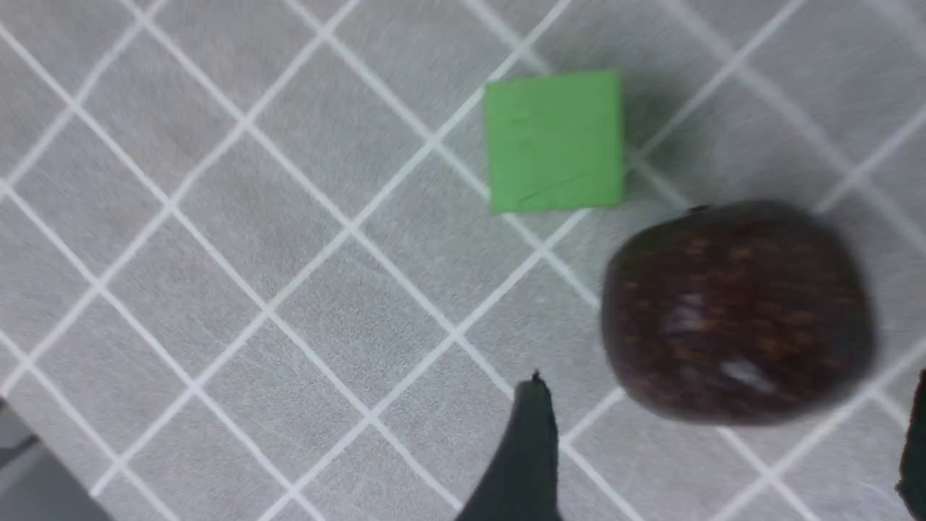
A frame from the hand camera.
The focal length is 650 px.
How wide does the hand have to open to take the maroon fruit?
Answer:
The real width of the maroon fruit is roughly 62 mm.
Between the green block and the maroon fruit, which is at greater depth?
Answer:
Between the maroon fruit and the green block, the one that lies farther from the camera is the green block.
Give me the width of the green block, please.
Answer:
A gripper closing on the green block needs an opening of about 35 mm.
